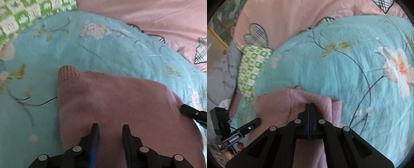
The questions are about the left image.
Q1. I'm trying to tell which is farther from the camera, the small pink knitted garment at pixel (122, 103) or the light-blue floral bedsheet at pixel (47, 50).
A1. the light-blue floral bedsheet

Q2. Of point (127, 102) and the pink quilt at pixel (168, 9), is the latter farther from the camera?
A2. yes

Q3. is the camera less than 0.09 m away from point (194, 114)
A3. no

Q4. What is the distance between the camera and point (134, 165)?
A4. approx. 0.06 m

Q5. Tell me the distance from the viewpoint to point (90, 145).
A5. approx. 0.08 m

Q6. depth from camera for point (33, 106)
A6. approx. 0.14 m

